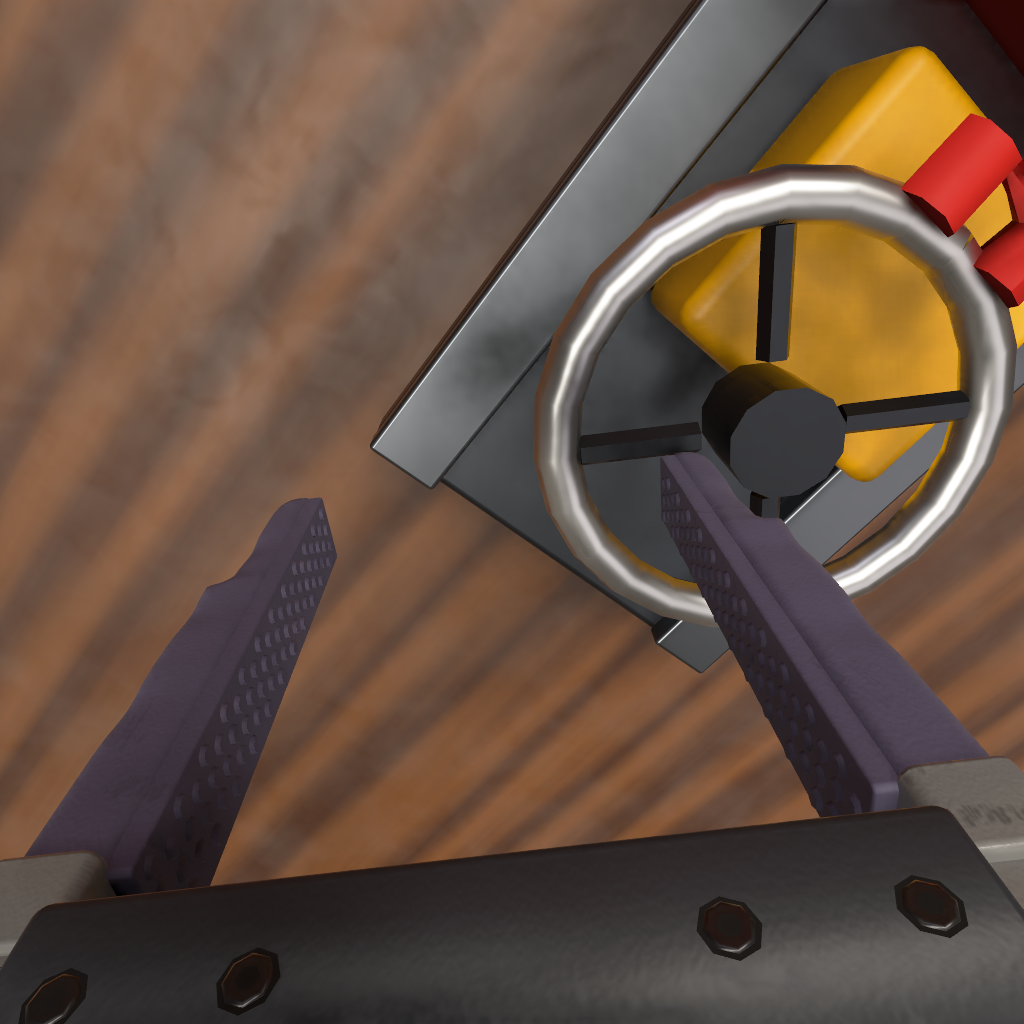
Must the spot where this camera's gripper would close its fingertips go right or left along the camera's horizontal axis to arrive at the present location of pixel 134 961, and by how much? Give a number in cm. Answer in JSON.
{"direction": "left", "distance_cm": 2.6}

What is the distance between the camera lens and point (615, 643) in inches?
13.65

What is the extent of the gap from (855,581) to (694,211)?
0.108 m

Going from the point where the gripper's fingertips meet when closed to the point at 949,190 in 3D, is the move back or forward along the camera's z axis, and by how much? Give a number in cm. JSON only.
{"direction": "back", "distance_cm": 2.7}

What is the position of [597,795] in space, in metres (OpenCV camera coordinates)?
(0.049, 0.162, 0.393)

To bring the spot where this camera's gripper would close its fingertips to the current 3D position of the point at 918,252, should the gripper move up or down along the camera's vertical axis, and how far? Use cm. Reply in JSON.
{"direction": "up", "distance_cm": 5.7}

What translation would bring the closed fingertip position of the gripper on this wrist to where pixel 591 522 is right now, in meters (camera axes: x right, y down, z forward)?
(0.025, 0.004, 0.010)

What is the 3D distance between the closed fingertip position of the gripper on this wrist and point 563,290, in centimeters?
10.4

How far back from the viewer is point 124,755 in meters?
0.091

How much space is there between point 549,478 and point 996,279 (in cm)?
10.7

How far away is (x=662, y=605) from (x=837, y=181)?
109 mm

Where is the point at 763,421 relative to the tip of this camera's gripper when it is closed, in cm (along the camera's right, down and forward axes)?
(6.3, -2.0, -0.8)

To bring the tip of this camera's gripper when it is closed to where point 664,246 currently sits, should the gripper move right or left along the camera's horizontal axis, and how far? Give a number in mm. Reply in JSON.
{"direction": "right", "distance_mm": 37}

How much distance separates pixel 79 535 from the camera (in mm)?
310

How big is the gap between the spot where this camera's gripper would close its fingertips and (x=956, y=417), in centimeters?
11.7

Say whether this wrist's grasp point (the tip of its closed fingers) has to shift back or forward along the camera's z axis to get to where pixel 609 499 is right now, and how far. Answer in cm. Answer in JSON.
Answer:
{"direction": "forward", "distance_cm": 11.7}

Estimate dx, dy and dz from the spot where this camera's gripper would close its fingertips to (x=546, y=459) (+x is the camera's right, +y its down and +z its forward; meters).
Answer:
(0.013, -0.012, 0.002)

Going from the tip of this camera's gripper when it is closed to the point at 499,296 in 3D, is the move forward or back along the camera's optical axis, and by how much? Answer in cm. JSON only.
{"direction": "forward", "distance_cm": 6.8}

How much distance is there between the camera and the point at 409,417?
0.834 ft

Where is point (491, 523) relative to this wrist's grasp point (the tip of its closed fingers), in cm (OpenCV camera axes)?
(-0.5, 0.6, 14.7)
